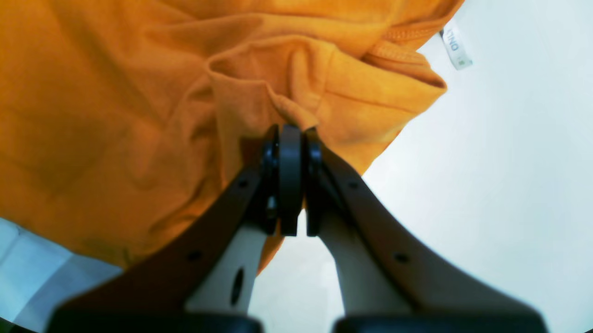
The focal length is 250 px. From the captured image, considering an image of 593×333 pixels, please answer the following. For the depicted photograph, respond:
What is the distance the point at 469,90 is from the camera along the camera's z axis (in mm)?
167

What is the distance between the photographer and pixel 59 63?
5.23 inches

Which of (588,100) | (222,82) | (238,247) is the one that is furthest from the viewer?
(588,100)

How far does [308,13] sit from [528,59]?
149mm

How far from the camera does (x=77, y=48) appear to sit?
0.434ft

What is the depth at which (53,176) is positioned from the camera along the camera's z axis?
14.7 cm

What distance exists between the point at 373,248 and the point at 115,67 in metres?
0.155

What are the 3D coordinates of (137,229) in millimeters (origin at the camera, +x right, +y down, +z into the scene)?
(-94, 37, 148)

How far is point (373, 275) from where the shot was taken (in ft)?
0.194

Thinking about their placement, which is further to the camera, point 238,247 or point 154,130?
point 154,130

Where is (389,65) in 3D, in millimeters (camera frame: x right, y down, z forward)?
(52, -57, 142)

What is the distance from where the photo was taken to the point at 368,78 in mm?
132

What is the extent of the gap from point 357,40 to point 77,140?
16.7 cm

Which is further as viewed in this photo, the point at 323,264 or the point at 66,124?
the point at 323,264

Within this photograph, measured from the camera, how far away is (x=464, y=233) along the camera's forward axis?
19.6 centimetres

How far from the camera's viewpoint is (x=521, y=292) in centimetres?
21.6

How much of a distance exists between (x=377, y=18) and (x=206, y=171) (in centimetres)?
12.8

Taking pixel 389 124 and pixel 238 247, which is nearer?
pixel 238 247

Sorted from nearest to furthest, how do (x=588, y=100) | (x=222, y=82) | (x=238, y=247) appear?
(x=238, y=247), (x=222, y=82), (x=588, y=100)

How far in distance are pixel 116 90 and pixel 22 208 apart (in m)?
0.092

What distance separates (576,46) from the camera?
164mm

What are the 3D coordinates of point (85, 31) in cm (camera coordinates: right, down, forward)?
(-10.9, -7.0, 12.9)
